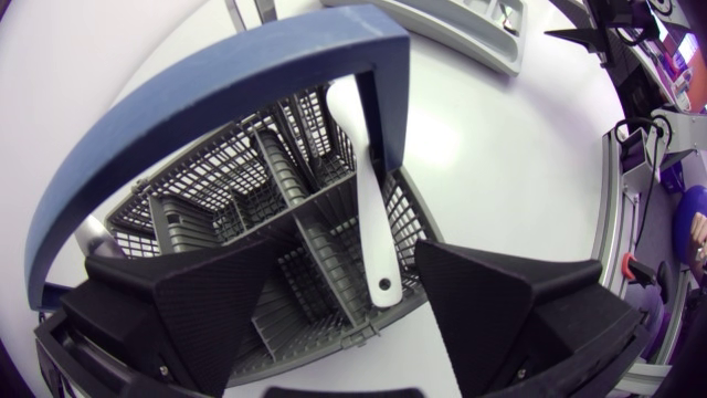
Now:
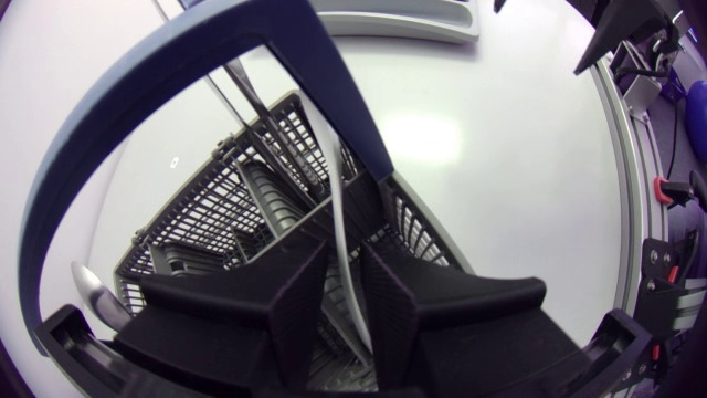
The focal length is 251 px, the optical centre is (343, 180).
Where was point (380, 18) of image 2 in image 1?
[437, 23]
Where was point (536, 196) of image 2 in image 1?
[521, 228]
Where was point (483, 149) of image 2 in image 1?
[490, 174]
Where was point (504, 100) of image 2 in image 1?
[520, 137]
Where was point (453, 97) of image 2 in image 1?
[478, 119]
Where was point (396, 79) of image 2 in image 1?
[433, 84]
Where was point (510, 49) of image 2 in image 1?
[540, 94]
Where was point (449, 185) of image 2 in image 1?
[453, 194]
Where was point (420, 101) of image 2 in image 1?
[449, 112]
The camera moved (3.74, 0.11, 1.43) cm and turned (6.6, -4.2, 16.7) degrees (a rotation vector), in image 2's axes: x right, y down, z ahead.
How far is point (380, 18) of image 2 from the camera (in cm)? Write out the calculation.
Match in image 1: (437, 23)
Lens distortion: too large to triangulate
Estimated depth ≈ 27.2 cm
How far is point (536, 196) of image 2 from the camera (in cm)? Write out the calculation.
Match in image 1: (521, 228)
Lens distortion: too large to triangulate
Estimated depth ≈ 18.9 cm
